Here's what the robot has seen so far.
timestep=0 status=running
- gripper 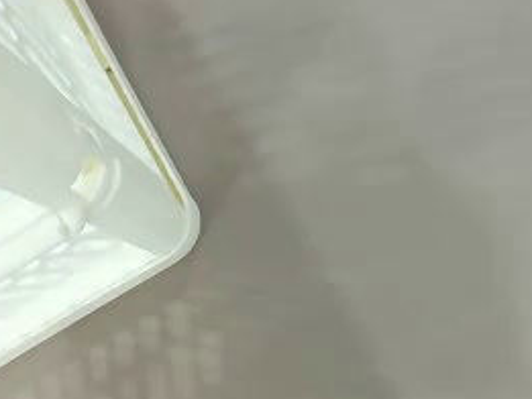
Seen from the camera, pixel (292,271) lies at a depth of 0.256 metres.
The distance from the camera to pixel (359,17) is 0.272 metres.
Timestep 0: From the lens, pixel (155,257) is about 0.253 metres away.
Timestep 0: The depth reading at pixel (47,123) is 0.153 metres.
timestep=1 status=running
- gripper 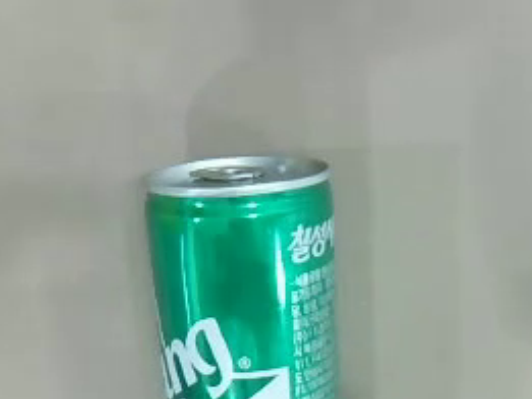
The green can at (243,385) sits 0.190 metres from the camera.
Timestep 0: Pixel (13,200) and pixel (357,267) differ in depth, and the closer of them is pixel (13,200).
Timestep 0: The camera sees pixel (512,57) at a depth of 0.258 metres.
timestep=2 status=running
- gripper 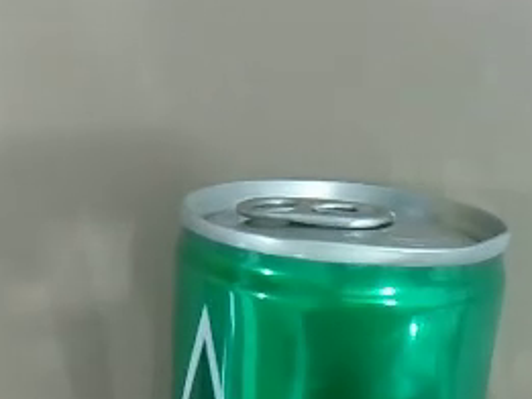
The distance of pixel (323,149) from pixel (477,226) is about 0.032 metres.
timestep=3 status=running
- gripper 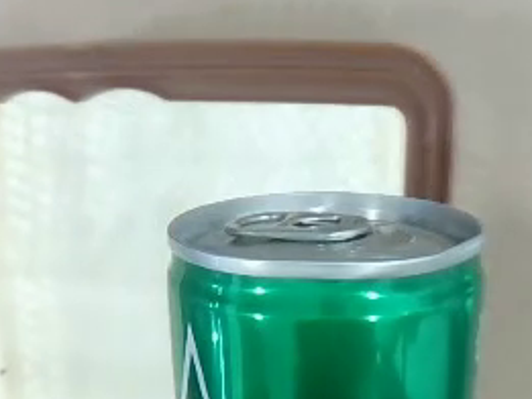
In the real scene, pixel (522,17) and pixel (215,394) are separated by 0.318 metres, point to point.
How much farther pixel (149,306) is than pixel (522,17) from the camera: 0.057 metres.
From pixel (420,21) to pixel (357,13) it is 0.033 metres.
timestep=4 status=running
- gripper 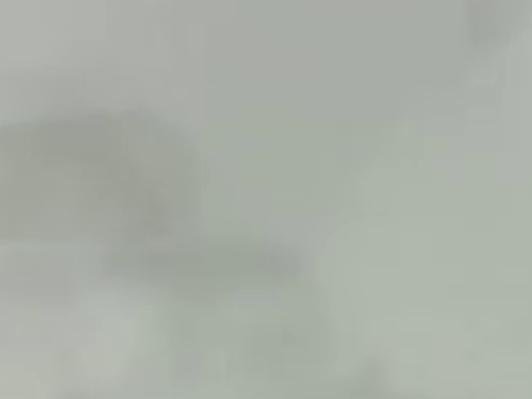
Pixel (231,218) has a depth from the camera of 0.298 metres.
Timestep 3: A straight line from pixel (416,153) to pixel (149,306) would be 0.268 metres long.
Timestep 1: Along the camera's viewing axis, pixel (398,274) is 0.230 metres out.
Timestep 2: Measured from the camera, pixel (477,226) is 0.122 metres away.
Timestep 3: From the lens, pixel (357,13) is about 0.374 metres away.
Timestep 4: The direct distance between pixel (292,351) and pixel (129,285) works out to 0.076 metres.
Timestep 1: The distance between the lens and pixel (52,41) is 0.222 metres.
